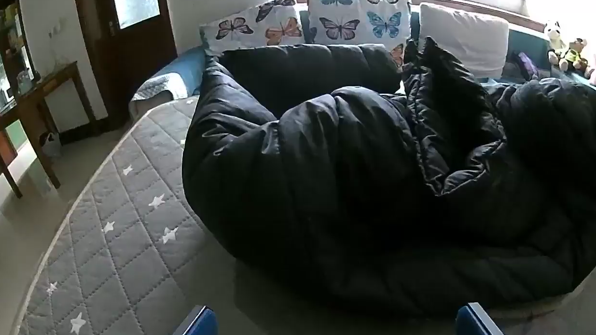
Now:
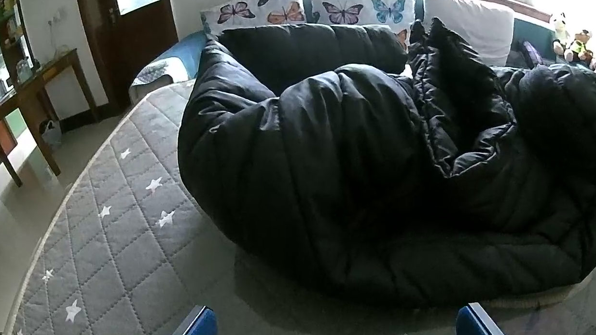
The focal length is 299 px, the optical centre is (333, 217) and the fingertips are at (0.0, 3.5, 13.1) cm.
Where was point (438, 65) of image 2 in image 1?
[431, 85]
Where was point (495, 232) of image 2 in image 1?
[487, 245]
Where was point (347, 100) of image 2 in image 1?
[343, 123]
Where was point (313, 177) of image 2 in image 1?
[312, 197]
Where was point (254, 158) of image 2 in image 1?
[255, 180]
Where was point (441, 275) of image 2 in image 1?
[436, 287]
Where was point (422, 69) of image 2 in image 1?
[415, 90]
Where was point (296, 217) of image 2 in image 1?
[295, 235]
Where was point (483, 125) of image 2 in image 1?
[474, 143]
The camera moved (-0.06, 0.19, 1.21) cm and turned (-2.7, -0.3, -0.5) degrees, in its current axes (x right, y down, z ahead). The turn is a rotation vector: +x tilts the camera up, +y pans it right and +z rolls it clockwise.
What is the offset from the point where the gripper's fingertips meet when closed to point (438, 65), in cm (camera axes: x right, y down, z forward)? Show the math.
Same point in image 1: (431, 85)
Lens distortion: too large to triangulate
Estimated depth ≈ 24.5 cm
Right of the camera ≈ 9.9 cm
Down from the camera ≈ -14.4 cm
From the fingertips = (right, down, depth) - fingertips = (9.9, -14.4, 24.5) - (0.0, 3.5, 13.1) = (9.9, -17.9, 11.4) cm
Between the fingers? no
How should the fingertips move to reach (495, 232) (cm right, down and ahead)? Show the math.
Same point in image 1: (487, 245)
Lens distortion: too large to triangulate
Estimated depth ≈ 24.5 cm
Right of the camera ≈ 14.8 cm
Down from the camera ≈ 1.4 cm
From the fingertips = (right, down, depth) - fingertips = (14.8, 1.4, 24.5) - (0.0, 3.5, 13.1) = (14.8, -2.1, 11.4) cm
Between the fingers? no
